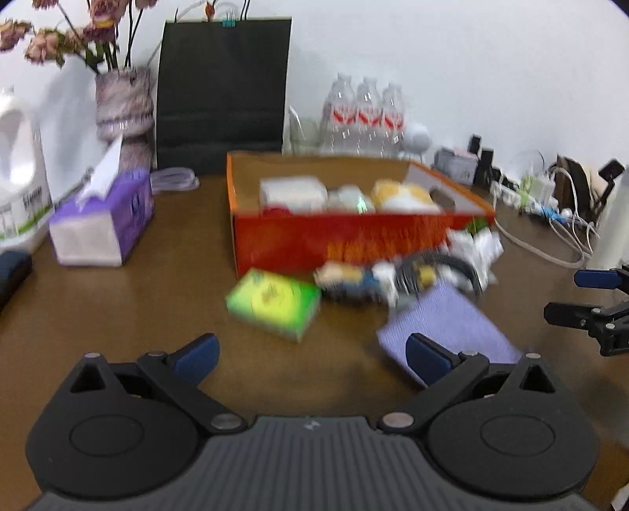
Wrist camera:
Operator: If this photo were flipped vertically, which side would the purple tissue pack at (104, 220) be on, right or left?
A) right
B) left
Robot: B
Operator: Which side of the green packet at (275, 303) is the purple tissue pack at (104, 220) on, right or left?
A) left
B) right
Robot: A
